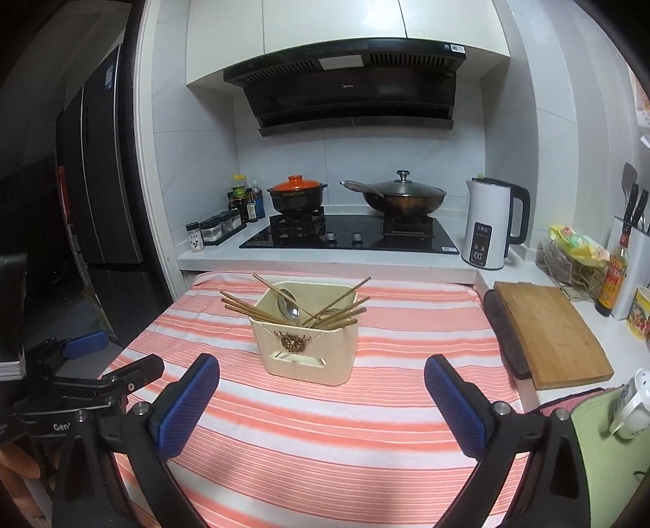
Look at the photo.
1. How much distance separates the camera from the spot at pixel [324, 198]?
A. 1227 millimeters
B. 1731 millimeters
A
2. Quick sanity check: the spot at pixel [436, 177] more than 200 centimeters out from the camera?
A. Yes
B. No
B
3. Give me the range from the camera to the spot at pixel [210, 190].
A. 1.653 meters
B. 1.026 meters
B
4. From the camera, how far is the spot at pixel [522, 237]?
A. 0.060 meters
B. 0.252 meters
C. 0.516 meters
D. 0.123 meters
C
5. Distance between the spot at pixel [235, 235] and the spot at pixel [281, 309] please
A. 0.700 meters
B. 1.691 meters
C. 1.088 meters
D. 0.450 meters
A
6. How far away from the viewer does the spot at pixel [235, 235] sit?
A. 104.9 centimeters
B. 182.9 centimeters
A
